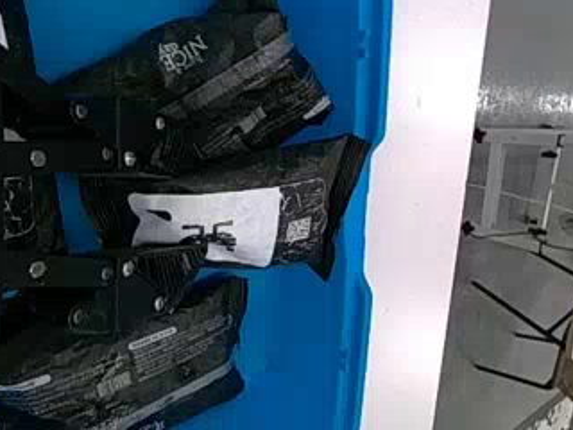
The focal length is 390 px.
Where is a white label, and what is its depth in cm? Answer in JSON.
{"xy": [240, 212], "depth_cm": 17.4}
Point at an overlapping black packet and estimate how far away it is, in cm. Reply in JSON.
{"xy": [135, 380], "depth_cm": 19.7}
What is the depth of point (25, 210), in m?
0.167
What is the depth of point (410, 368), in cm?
40.1
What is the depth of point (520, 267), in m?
2.095
